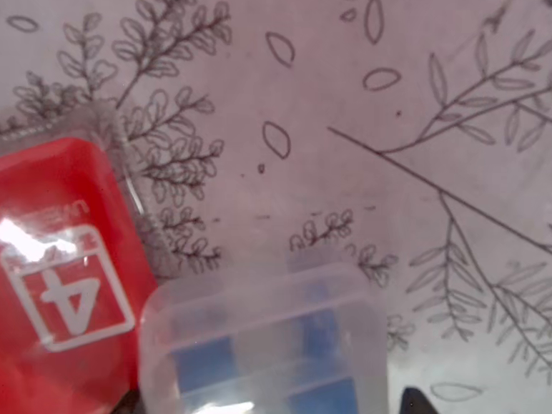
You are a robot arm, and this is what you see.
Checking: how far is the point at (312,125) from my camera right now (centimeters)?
8.4 cm
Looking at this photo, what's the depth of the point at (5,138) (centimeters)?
8.4 cm
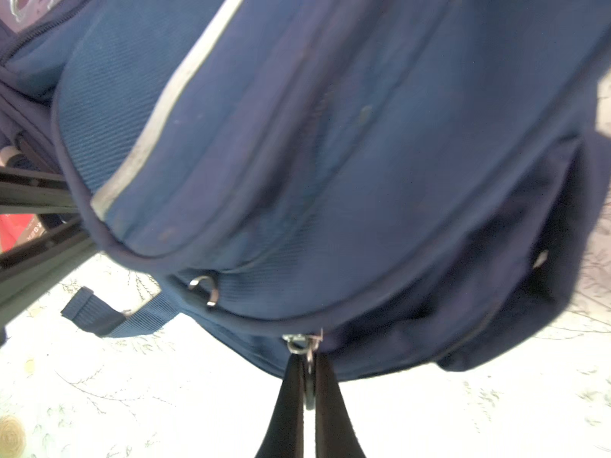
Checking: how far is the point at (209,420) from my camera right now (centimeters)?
21.4 cm
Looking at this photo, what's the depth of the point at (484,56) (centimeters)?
6.7 cm
